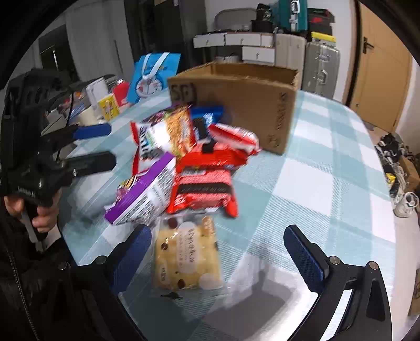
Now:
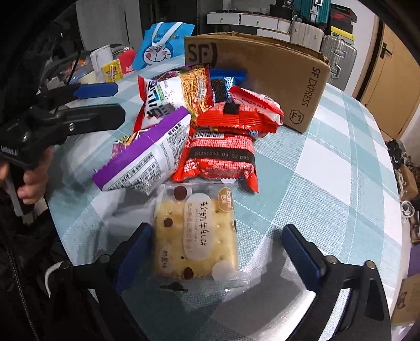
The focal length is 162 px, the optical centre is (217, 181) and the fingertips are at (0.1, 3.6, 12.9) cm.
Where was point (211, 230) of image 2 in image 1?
[197, 250]
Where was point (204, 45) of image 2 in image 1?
[184, 85]
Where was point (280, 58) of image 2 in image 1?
[249, 90]
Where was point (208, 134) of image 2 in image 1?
[192, 171]
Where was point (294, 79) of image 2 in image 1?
[265, 107]
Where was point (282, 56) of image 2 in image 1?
[251, 87]
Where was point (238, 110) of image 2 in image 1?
[213, 149]
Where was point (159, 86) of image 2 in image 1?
[148, 132]
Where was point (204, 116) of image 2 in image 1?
[187, 158]
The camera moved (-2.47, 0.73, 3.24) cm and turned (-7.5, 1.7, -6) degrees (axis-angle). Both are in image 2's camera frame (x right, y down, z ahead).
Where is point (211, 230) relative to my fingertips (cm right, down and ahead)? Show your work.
Same point in image 1: (197, 250)
Lens distortion: small
Without the rotation = (197, 250) rotated by (7.5, -1.7, 6) degrees = (187, 224)
Parallax in x = 187 − 211 = -24 px
Pixels from centre = 187 − 217 = -30 px
Depth = (focal length × move right − pixels from centre × move ahead) / parallax = (162 × (-2.47) − (-30) × 3.24) / (-24) = (-400.14 − (-97.2)) / (-24) = -302.94 / (-24) = 12.6 cm
Right of the camera ≈ -0.5 cm
Down from the camera ≈ 4.0 cm
Offset = (right, down, depth) − fingertips = (-0.5, 4.0, 12.6) − (0.1, 3.6, 12.9) = (-0.6, 0.4, -0.3) cm
Between the fingers? yes
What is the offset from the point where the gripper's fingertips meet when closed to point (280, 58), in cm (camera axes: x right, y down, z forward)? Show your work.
Same point in image 1: (249, 90)
Lens distortion: too large to triangulate
Depth ≈ 14.7 cm
Right of the camera ≈ 7.8 cm
Down from the camera ≈ -15.3 cm
Offset = (right, down, depth) − fingertips = (7.8, -15.3, 14.7) − (0.1, 3.6, 12.9) = (7.7, -18.9, 1.8) cm
Between the fingers? no
